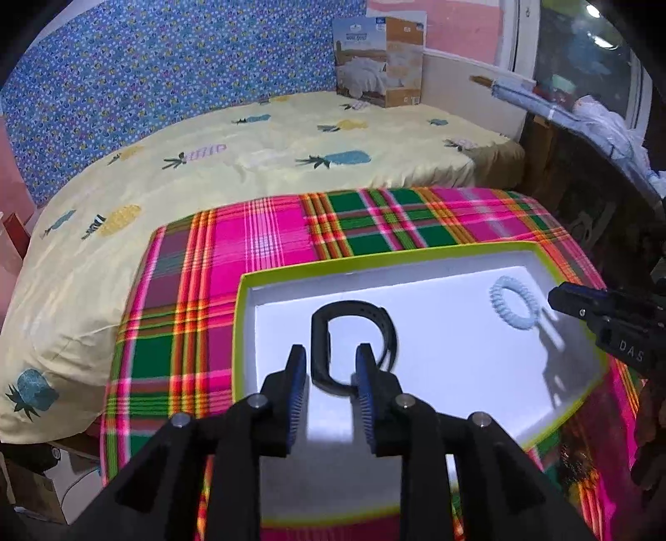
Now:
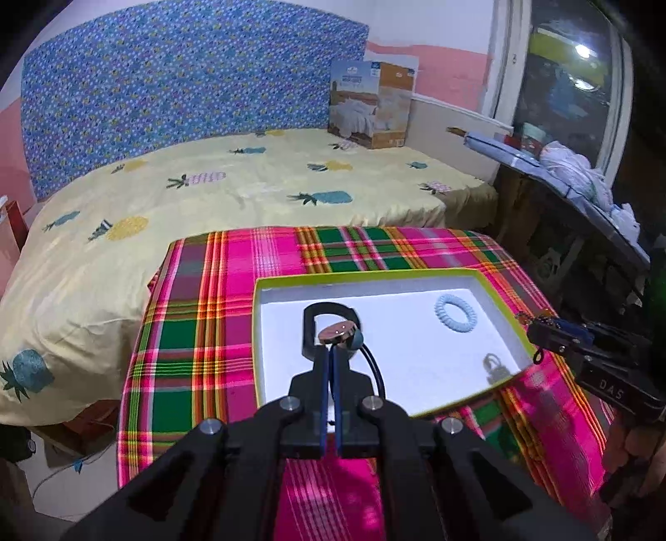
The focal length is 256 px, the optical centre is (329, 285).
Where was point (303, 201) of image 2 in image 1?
[313, 164]
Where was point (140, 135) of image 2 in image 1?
[134, 121]
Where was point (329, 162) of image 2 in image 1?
[341, 121]
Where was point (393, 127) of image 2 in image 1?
[406, 84]
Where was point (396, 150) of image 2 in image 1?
[412, 107]
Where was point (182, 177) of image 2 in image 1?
[179, 156]
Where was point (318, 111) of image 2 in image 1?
[324, 73]
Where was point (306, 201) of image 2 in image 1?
[317, 164]
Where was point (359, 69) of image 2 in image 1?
[363, 26]
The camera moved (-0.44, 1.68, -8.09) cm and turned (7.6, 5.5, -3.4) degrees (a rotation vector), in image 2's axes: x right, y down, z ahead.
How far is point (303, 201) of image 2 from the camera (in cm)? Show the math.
Match in image 1: (313, 164)
Lens distortion: too large to triangulate
Depth by eye ≈ 60.9 cm
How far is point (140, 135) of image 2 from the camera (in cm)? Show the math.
Match in image 1: (134, 121)
Lens distortion: too large to triangulate
Depth by eye ≈ 77.3 cm
